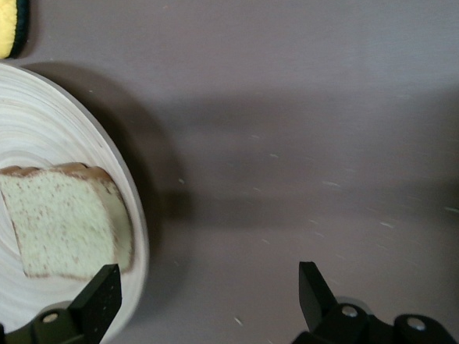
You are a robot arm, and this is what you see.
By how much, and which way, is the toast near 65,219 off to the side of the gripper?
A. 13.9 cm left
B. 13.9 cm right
A. 13.9 cm left
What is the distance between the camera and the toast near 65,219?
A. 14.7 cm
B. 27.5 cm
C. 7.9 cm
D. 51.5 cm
B. 27.5 cm
